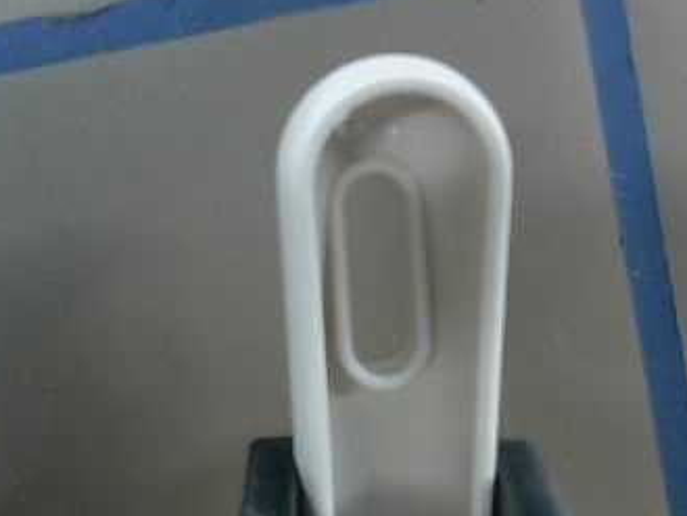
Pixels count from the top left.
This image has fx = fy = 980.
Please verify whether the lens is less than 30 cm from the spot at pixel (115, 172). Answer in JSON. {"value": true}
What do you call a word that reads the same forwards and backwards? It is called a palindrome, and "level" is one example.
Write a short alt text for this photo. A white plastic piece with a rounded end and an oval slot, seen close up over a grey surface with blue tape.
camera to the spot at pixel (191, 437) distance pls
I need it in cm. Answer in JSON. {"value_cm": 21.7}
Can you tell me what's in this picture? A long white object with a raised rim and a rounded end is between two dark gripper tips, above a dull grey surface marked with strips of blue tape.
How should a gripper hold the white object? Close the fingers evenly on its two long, straight sides, with just enough force to stop it from slipping.
What depth would a depth sensor at the camera report for the point @ (393, 274) in cm? Answer in JSON. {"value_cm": 15.2}
